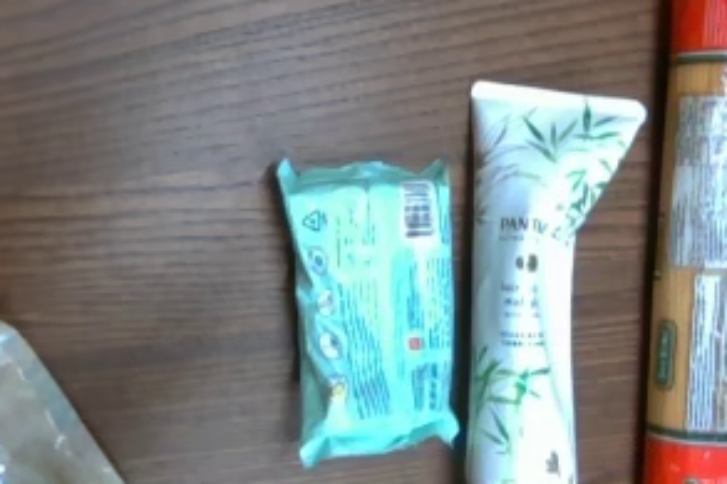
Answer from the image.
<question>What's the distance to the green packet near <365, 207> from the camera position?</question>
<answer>roughly 34.6 cm</answer>
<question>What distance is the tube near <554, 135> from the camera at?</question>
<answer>roughly 35.9 cm</answer>
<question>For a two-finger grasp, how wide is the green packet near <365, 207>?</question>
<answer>roughly 6.9 cm</answer>
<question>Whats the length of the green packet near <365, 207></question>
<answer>roughly 12.4 cm</answer>
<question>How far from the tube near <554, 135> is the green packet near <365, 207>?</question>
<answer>roughly 9.2 cm</answer>
